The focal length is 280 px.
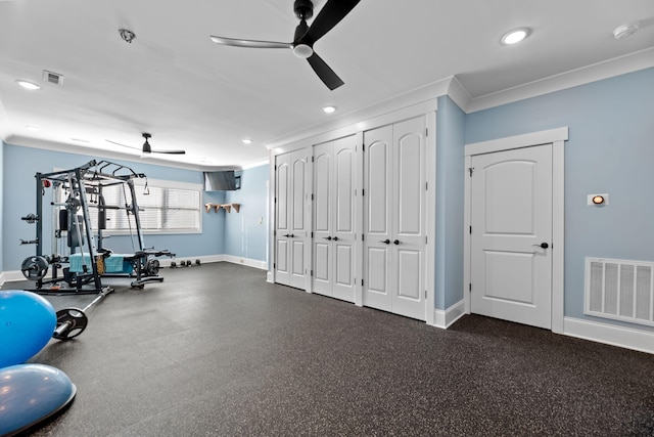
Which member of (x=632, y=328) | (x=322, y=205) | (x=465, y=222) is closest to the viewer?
(x=632, y=328)

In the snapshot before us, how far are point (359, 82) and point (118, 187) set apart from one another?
253 inches

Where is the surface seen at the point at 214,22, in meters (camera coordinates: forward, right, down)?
(2.17, -0.89, -1.54)

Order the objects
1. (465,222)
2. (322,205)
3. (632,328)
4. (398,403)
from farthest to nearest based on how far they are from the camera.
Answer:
(322,205) > (465,222) > (632,328) > (398,403)

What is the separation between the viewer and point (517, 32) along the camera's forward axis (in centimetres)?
227

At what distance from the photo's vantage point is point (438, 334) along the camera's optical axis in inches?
116

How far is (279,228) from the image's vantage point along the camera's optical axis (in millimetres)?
5277

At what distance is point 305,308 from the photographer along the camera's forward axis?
12.5ft

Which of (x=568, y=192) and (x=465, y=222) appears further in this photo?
(x=465, y=222)

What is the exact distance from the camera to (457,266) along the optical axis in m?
3.47

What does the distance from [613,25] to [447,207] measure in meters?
1.95

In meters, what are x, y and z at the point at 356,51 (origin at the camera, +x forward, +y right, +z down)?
(2.57, 0.27, -1.55)

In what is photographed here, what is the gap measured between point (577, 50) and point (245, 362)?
4057 millimetres

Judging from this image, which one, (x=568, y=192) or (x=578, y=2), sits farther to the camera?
(x=568, y=192)

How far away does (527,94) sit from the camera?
125 inches

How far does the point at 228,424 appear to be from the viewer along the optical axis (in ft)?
5.32

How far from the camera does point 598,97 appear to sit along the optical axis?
9.24ft

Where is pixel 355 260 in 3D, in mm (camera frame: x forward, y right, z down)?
(4012, 407, 607)

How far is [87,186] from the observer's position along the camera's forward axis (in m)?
5.01

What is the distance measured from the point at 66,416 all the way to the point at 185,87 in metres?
3.14

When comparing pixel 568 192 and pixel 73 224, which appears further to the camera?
pixel 73 224

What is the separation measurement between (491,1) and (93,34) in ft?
10.2

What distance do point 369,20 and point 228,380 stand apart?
296cm
